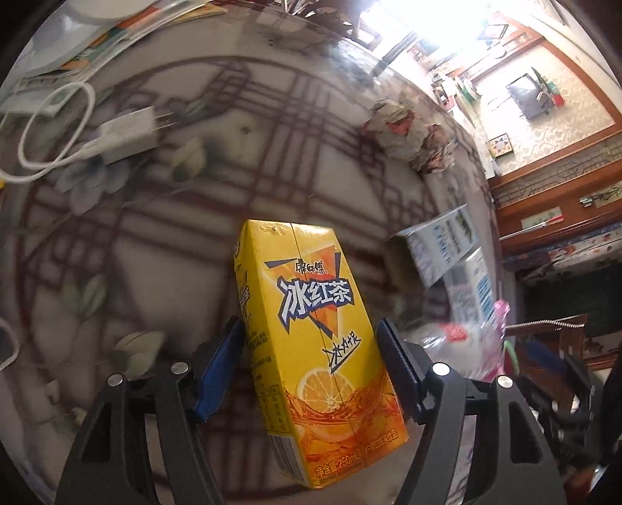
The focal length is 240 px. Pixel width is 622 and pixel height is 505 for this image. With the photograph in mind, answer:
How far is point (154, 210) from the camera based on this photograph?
12.8 cm

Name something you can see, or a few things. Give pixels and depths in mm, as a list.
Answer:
- counter (156, 233): 126 mm
- yellow tea carton (311, 350): 95 mm

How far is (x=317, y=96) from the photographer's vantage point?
8.62 inches

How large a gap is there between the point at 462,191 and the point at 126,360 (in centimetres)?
45.9

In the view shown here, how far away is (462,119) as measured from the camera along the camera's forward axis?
147.7 centimetres

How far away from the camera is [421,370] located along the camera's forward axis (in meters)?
0.077

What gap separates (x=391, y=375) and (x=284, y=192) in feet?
0.464

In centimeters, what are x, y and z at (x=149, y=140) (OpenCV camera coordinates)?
(-11.2, -8.4, 12.2)

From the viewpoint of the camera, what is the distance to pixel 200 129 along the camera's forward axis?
15.2cm

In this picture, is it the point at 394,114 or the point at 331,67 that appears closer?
the point at 394,114

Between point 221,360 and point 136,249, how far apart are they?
9.2cm

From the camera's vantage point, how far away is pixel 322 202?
0.187 metres

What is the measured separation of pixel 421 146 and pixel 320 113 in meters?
0.118

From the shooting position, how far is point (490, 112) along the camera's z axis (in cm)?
196.7

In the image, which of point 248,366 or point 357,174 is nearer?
point 248,366

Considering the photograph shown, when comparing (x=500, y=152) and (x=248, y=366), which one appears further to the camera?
(x=500, y=152)

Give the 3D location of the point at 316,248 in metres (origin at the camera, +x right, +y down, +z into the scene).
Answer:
(0.003, -0.007, 0.124)

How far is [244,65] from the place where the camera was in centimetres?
18.6
